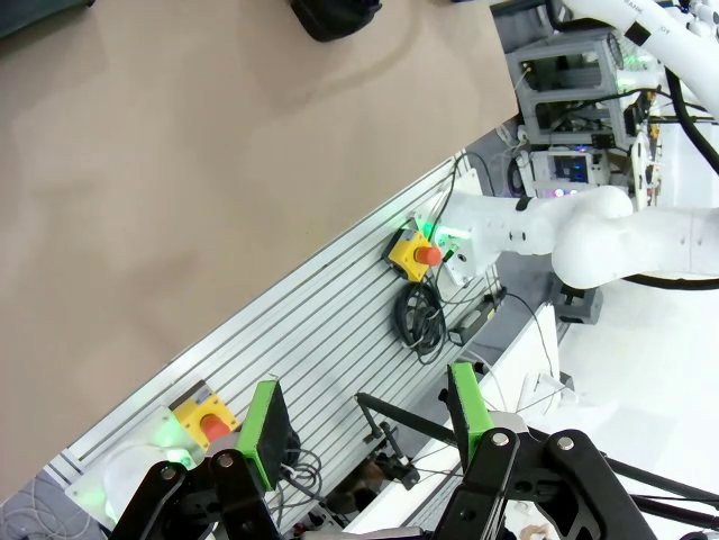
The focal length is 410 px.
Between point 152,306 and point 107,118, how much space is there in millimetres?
211

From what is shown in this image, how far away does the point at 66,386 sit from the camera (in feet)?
1.163

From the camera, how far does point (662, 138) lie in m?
2.330

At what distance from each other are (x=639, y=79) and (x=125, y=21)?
2.709 metres

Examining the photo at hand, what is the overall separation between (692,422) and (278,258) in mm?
2479

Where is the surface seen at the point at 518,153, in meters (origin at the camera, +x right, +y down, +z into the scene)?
(1.048, -0.815, 2.488)

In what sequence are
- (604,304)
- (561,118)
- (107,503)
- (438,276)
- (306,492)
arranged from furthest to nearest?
(604,304) → (561,118) → (438,276) → (306,492) → (107,503)

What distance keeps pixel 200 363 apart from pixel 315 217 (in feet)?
0.974

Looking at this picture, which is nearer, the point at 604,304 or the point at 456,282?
the point at 456,282

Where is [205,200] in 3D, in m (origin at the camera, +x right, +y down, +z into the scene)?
(-0.175, -0.086, 0.434)

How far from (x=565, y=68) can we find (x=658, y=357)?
2028 millimetres

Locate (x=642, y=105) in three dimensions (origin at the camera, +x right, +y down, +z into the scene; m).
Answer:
(1.819, -1.106, 2.022)

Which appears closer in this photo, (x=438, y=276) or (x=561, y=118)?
(x=438, y=276)

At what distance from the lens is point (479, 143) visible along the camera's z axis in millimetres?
2202

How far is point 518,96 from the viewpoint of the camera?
2282 millimetres

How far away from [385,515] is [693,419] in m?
2.082

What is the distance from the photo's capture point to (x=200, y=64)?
0.396m

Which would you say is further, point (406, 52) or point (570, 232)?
point (570, 232)

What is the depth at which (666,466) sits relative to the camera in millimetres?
1530

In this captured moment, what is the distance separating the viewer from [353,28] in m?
0.444

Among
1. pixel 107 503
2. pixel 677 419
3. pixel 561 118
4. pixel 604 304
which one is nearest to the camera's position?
pixel 107 503

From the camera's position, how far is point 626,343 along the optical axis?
249.3cm

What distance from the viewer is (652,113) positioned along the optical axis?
2.147 meters
